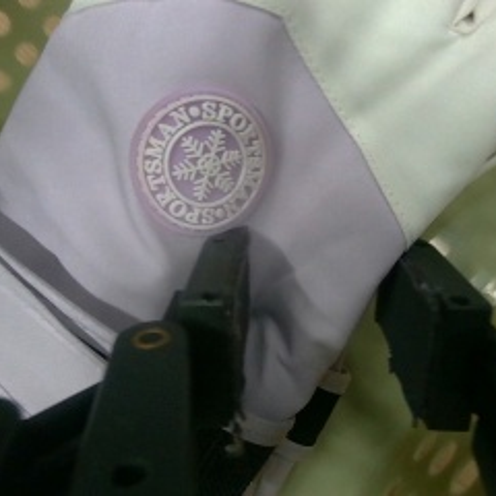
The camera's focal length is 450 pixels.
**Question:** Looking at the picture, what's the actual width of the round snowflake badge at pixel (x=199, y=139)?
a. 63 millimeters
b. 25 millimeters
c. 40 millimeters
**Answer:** b. 25 millimeters

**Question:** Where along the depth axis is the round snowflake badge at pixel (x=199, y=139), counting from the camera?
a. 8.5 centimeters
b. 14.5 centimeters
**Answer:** a. 8.5 centimeters

